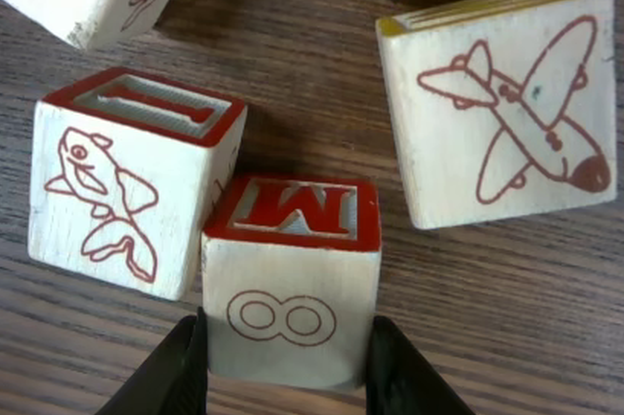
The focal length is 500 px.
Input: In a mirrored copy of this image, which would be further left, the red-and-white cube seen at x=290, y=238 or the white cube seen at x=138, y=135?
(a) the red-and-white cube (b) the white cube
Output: a
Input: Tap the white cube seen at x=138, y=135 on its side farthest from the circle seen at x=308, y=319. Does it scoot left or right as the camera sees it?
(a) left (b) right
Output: b
